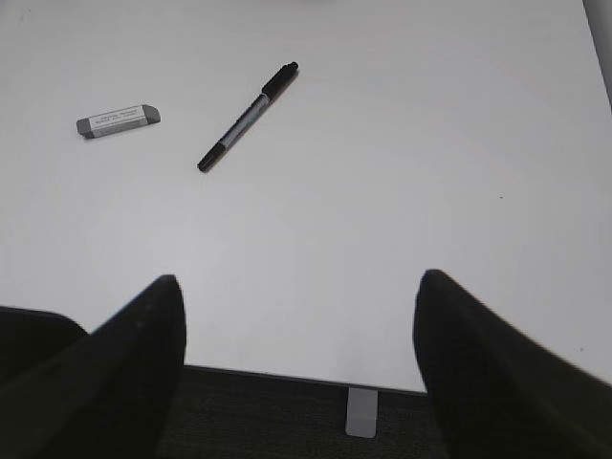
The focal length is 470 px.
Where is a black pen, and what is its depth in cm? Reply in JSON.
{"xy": [273, 88], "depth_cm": 41.3}
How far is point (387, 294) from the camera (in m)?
0.340
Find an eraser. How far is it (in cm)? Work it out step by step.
Location: (97, 126)
Endpoints: (79, 131), (157, 111)
Span in pixels = √((157 − 79)² + (131 − 111)²) = 81 px
Actual span ≈ 6.4 cm
Distance from the camera = focal length × actual span / span in pixels = 470 × 6.4 / 81 = 37.1 cm
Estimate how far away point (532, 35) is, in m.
0.470
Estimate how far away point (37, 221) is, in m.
0.355
